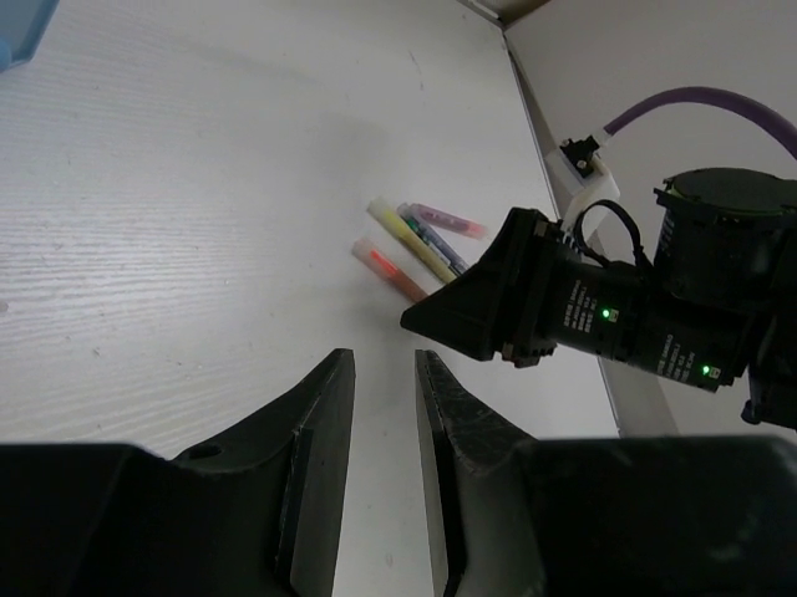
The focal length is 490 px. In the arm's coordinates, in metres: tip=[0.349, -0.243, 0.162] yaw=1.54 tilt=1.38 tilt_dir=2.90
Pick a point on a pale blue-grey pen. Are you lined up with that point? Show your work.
Pale blue-grey pen: at (421, 229)
Going straight down, the gripper lands at: (174, 418)
Offset right in the picture ≈ 0.179 m
Offset up in the picture ≈ 0.184 m
Picture right, in the arm's axes = (cos(yaw), sin(yaw)) = (cos(1.54), sin(1.54)) = (0.031, 1.000)
Picture up, in the arm's axes = (-sin(yaw), cos(yaw)) = (-1.000, 0.031)
Move = offset right × picture right + offset up × picture up = 0.179 × (0.031, 1.000) + 0.184 × (-1.000, 0.031) = (-0.178, 0.185) m
Goal = tip + move = (0.349, -0.243) + (-0.178, 0.185) = (0.171, -0.058) m
Distance to move = √((-0.178)² + 0.185²) = 0.257 m
Lined up (within 0.02 m)? 0.257 ≥ 0.02, so no
